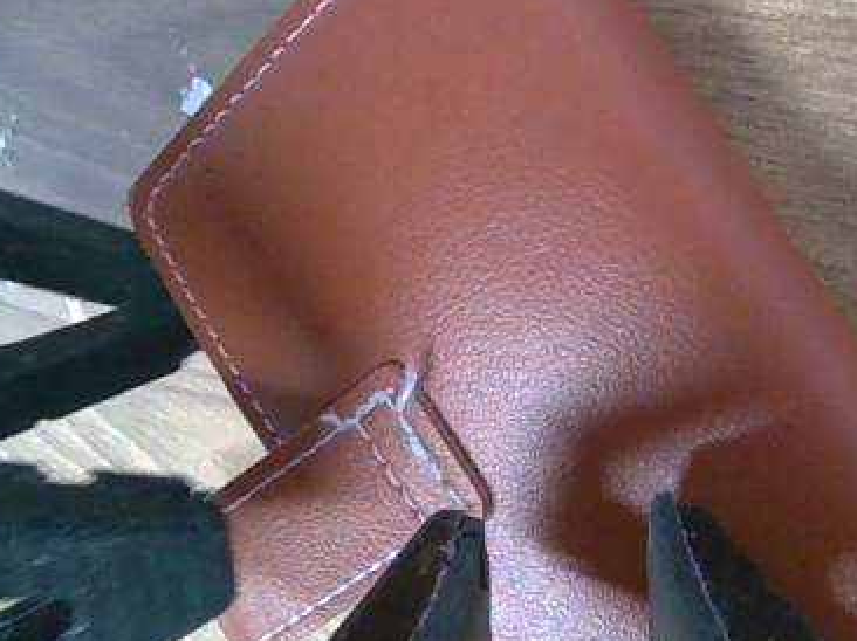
the wallet at pixel 464,246 forward separation from fingertips along the approach axis ... 2.0 cm
the wallet at pixel 464,246 offset above or below gripper aim (wrist camera) ... up 2.6 cm
the wallet at pixel 464,246 sideways correction ... left 1.2 cm
